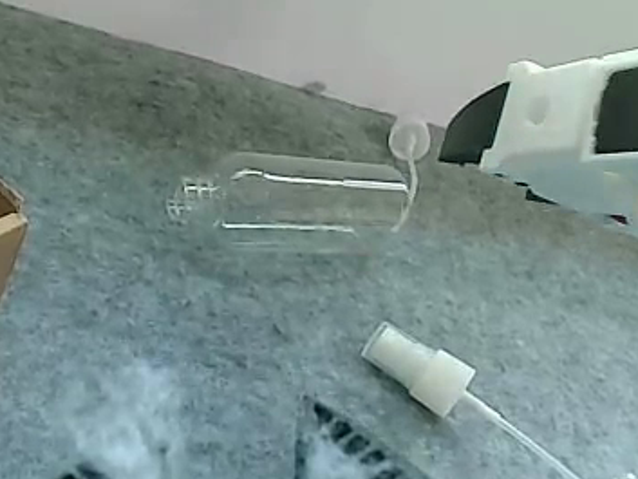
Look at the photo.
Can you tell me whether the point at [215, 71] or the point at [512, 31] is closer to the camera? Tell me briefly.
Should be the point at [215, 71].
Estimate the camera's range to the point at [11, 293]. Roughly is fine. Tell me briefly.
Somewhere near 0.27m.
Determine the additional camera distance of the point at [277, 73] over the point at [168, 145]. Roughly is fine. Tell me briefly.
0.12m more distance.
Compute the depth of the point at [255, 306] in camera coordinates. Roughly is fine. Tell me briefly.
Somewhere near 0.31m.
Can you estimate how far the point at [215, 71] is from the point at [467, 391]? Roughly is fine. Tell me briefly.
About 0.22m apart.
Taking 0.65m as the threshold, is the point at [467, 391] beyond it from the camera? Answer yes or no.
No.
